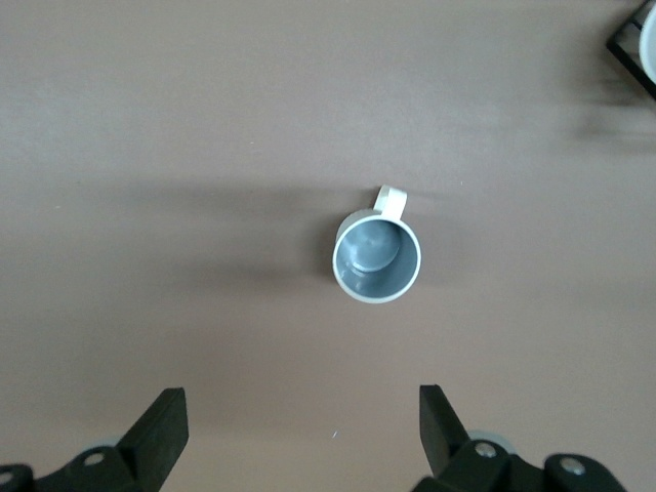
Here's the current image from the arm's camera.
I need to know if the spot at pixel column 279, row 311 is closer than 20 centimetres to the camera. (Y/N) N
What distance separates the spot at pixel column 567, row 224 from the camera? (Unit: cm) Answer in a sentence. The camera is 45.5 centimetres from the spot at pixel column 567, row 224.
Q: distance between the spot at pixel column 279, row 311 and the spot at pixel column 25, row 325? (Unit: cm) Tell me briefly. 32.3 centimetres
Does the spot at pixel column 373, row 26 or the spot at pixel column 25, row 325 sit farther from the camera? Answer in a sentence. The more distant is the spot at pixel column 25, row 325.
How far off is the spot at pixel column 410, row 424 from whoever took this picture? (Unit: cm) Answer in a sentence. The spot at pixel column 410, row 424 sits about 51.3 centimetres away.
